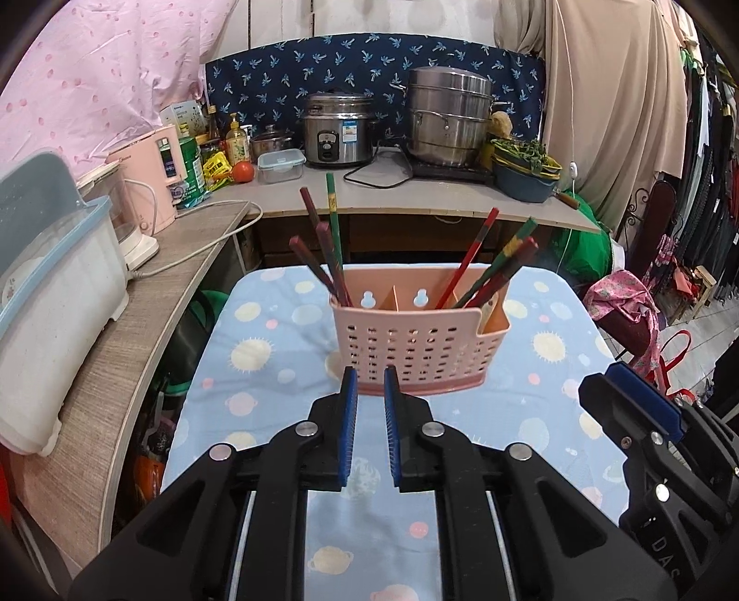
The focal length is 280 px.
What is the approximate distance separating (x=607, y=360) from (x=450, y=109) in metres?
0.748

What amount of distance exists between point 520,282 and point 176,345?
740 millimetres

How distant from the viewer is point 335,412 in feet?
0.302

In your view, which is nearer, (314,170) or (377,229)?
(377,229)

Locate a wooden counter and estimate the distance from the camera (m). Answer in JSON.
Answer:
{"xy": [138, 300], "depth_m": 0.365}

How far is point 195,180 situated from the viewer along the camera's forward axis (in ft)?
2.153

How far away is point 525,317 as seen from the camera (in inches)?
16.93

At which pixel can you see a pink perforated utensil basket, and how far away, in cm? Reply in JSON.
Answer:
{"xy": [418, 346], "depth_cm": 27.4}

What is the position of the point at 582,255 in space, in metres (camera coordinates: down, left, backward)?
(-0.163, -0.791, -0.834)

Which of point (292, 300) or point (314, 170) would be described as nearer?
point (292, 300)

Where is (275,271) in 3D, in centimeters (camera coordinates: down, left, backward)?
(-5.5, 18.5, -53.1)

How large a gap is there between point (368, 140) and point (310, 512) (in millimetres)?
998

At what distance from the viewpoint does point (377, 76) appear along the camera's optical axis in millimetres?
863

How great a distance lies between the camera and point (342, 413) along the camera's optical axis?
3.55 inches

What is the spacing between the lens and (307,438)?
74 millimetres

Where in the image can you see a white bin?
(51, 296)

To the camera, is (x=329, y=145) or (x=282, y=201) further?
(x=329, y=145)

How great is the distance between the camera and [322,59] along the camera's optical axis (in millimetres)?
800

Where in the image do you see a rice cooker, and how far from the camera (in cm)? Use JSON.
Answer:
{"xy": [339, 129], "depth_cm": 77.4}

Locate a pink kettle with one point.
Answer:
(152, 184)

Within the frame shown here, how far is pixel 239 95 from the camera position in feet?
2.867

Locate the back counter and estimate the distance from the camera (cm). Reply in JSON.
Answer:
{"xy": [415, 194], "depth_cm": 72.3}

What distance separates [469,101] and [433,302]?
702 mm
